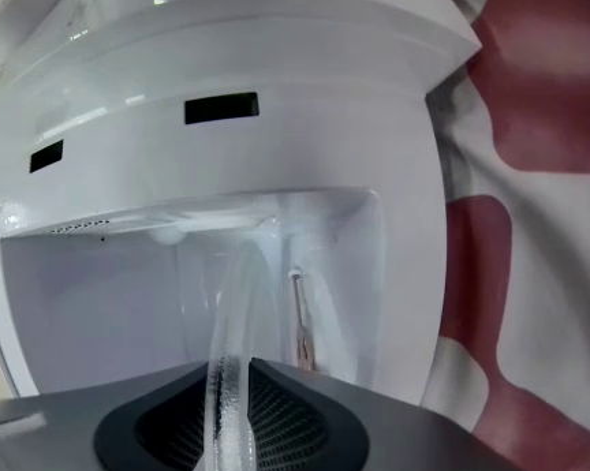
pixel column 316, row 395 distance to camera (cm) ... 6.7
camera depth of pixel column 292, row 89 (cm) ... 6.5
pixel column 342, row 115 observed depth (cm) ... 6.8
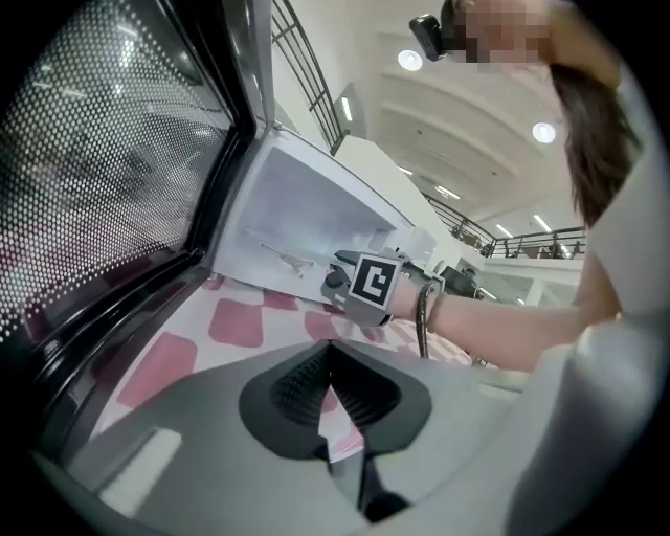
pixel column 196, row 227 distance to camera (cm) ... 13.6
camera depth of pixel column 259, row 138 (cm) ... 14.5
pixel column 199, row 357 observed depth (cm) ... 11.0
